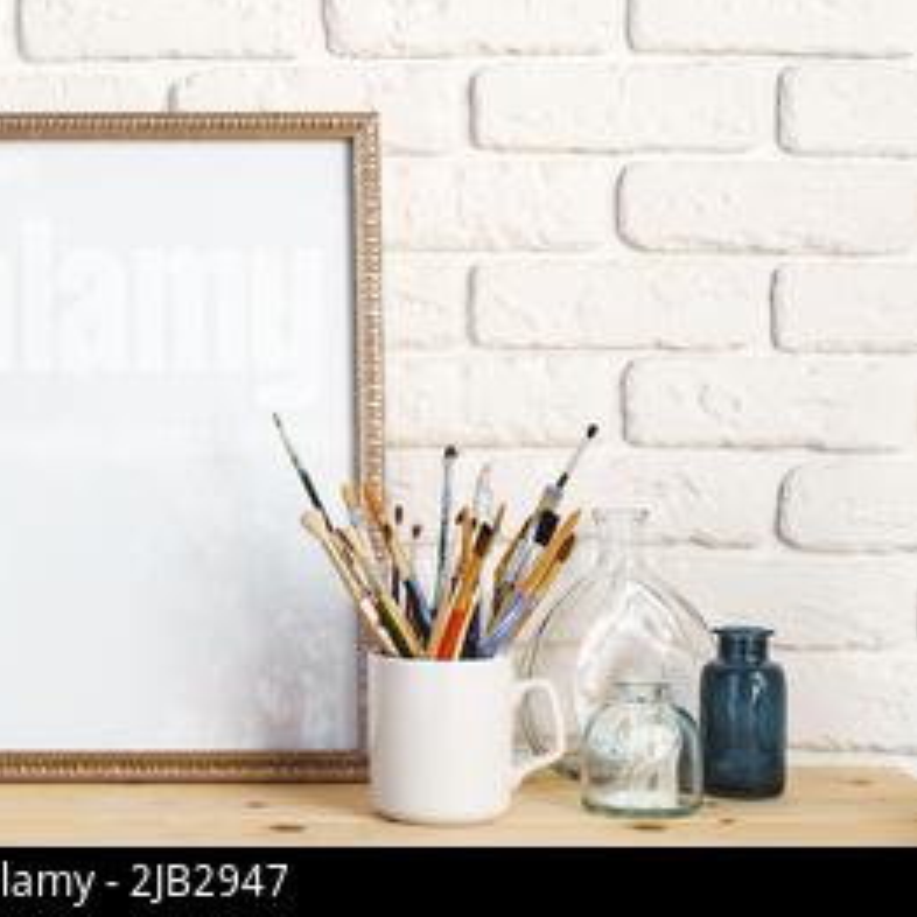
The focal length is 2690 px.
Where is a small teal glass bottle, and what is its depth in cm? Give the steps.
Position in the image: (743, 719)
Opposite edges: (740, 628), (743, 799)
Apparent span = √((743 − 740)² + (799 − 628)²) = 171 px
Actual span ≈ 10.0 cm
Depth = focal length × actual span ÷ apparent span = 2690 × 10.0 ÷ 171 = 157.3 cm
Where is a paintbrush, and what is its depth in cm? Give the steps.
Position in the image: (537, 523)
Opposite edges: (495, 603), (596, 425)
Apparent span = √((596 − 495)² + (603 − 425)²) = 205 px
Actual span ≈ 11.6 cm
Depth = focal length × actual span ÷ apparent span = 2690 × 11.6 ÷ 205 = 152.2 cm
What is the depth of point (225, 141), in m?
1.65
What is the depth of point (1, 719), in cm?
161.3
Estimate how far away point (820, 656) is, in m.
1.66
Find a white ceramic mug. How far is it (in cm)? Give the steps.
Position in the image: (449, 736)
Opposite edges: (369, 743), (561, 729)
Apparent span = √((561 − 369)² + (743 − 729)²) = 193 px
Actual span ≈ 10.7 cm
Depth = focal length × actual span ÷ apparent span = 2690 × 10.7 ÷ 193 = 149.1 cm
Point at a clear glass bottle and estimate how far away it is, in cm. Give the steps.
Position in the image: (610, 635)
Opposite edges: (561, 771), (645, 512)
Apparent span = √((645 − 561)² + (771 − 512)²) = 272 px
Actual span ≈ 16.4 cm
Depth = focal length × actual span ÷ apparent span = 2690 × 16.4 ÷ 272 = 162.2 cm
